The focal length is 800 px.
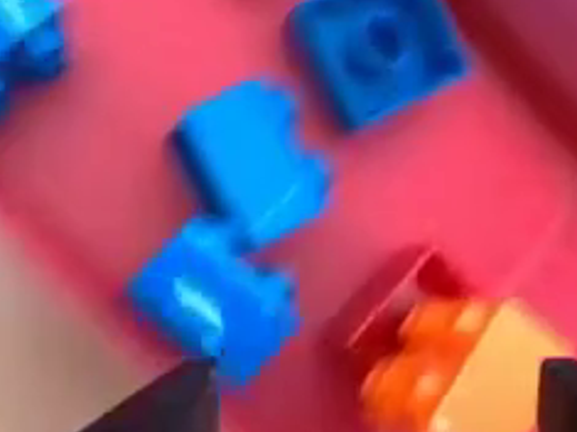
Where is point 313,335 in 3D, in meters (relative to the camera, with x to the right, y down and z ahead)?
(0.006, 0.029, 0.196)

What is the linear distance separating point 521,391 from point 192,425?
0.274ft

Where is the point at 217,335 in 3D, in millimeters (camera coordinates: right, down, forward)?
(-14, 24, 162)

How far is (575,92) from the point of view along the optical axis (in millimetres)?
196

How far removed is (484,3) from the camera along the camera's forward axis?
0.194 meters

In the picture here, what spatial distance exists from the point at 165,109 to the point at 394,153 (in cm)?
5.8

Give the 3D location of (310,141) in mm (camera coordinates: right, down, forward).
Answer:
(6, -18, 199)

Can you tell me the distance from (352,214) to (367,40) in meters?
0.043

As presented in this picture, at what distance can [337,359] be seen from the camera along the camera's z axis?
0.196 m

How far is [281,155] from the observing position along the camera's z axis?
17.1 cm

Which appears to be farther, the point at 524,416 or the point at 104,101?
the point at 104,101

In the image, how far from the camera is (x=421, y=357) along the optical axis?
15.9cm

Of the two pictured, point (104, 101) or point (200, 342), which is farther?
point (104, 101)

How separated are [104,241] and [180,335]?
3.4 cm

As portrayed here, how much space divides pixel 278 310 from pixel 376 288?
3.7 centimetres

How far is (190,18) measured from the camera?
0.194 meters

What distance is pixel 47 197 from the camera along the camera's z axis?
0.600 ft

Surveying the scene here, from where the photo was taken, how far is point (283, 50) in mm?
199

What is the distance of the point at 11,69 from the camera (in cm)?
16.6

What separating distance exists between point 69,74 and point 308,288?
2.96 inches

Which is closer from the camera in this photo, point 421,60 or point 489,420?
point 489,420
